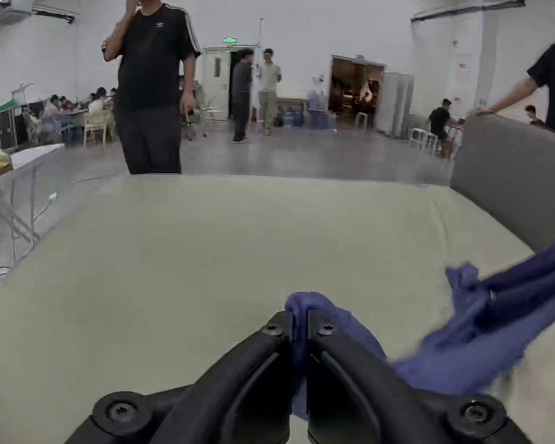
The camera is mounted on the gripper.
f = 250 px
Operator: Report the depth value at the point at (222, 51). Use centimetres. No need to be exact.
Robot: 542
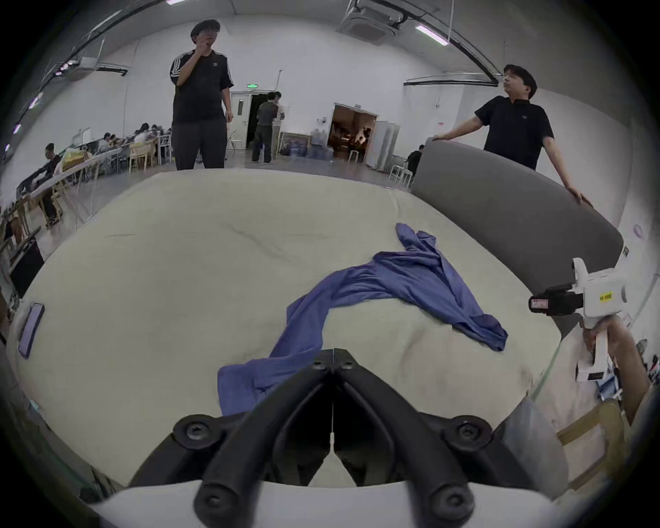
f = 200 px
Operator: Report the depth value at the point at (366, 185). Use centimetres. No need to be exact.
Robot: 129
